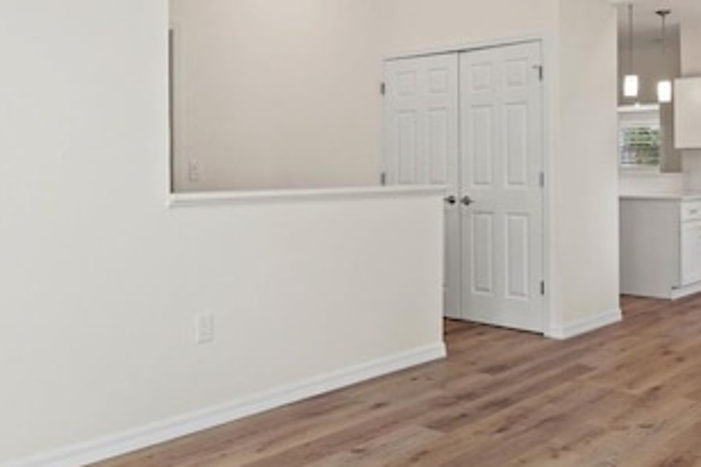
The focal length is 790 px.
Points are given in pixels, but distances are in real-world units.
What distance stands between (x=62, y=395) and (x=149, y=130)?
42.4 inches

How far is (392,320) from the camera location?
4451 mm

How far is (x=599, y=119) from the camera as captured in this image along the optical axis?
569 centimetres

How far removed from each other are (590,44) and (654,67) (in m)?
4.17

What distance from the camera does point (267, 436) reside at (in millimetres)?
3413

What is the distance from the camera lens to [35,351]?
2.89 meters

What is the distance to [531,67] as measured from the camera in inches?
209

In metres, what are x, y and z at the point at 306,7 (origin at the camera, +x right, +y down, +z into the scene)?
(-0.32, -1.61, 5.48)

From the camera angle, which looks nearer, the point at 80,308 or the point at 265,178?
the point at 80,308

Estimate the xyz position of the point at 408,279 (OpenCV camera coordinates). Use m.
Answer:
(0.32, 0.25, 4.53)

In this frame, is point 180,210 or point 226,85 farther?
point 226,85

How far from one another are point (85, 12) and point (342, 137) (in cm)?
308

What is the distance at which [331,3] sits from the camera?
5.68 meters

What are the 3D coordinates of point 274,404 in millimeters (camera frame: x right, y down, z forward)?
(-367, 792, 3787)

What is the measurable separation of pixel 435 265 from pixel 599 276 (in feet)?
5.42

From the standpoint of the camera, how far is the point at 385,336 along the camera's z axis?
14.5 feet

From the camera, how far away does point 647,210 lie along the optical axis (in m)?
6.99

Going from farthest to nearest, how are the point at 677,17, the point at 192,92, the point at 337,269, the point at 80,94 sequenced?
1. the point at 677,17
2. the point at 192,92
3. the point at 337,269
4. the point at 80,94

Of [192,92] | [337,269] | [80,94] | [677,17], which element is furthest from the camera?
[677,17]

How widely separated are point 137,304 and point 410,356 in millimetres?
1870

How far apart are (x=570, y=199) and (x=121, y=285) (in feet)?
10.9

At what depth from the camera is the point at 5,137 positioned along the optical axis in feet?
9.03

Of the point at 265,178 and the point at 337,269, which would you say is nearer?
the point at 337,269
